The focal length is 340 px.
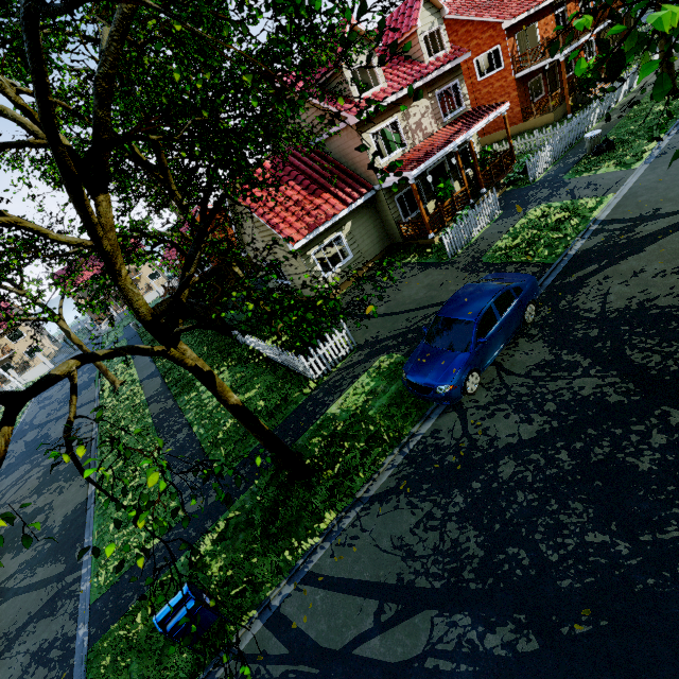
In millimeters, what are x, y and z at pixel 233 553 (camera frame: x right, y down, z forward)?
(-2382, 4824, 7660)

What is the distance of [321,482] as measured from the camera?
8117 millimetres

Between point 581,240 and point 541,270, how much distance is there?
1868 millimetres

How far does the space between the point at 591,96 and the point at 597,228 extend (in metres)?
20.4

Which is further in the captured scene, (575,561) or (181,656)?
(181,656)

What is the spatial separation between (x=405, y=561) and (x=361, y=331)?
8.09 m

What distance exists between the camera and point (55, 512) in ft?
42.8

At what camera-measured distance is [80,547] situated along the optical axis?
10.6 metres

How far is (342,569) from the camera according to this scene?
6.30 m

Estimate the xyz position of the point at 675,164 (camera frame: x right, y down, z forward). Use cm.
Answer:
(1199, -623, 1212)

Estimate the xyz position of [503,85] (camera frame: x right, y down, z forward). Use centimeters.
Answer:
(1151, -1785, 2384)

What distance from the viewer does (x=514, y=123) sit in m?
24.9

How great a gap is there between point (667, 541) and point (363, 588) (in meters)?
4.50

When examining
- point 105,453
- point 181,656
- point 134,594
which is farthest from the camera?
point 105,453

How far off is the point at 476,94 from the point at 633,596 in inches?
1215

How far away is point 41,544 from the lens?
11711 mm

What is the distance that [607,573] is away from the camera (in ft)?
15.1

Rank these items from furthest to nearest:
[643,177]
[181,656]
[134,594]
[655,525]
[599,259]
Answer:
[643,177] > [599,259] > [134,594] > [181,656] > [655,525]

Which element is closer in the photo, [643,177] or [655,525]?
[655,525]

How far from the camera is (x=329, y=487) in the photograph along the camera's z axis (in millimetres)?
7906

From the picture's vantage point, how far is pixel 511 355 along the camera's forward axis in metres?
8.54

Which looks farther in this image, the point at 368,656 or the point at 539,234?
the point at 539,234

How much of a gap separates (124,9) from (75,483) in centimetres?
1659
